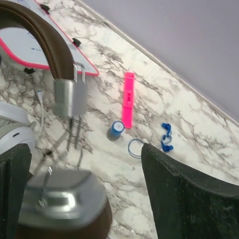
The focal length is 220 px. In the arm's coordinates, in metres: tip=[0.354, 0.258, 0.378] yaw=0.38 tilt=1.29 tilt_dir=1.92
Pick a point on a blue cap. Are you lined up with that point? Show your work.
Blue cap: at (115, 130)
Where the gripper would land if lowered vertically: (73, 195)
Offset right in the image ~ 0.088 m
Offset up in the image ~ 0.131 m
Image right, in the arm's axes = (cos(yaw), sin(yaw)) = (cos(0.38), sin(0.38)) = (0.929, 0.371)
Image up, in the arm's axes = (-sin(yaw), cos(yaw)) = (-0.371, 0.929)
Move = offset right * image right + offset up * image up = 0.088 * (0.929, 0.371) + 0.131 * (-0.371, 0.929) = (0.033, 0.154) m
New position = tip + move = (0.354, 0.258) + (0.033, 0.154) = (0.387, 0.412) m
Length of the move = sqrt(0.033**2 + 0.154**2) = 0.157 m
Lined up (within 0.02 m)? 0.157 >= 0.02, so no
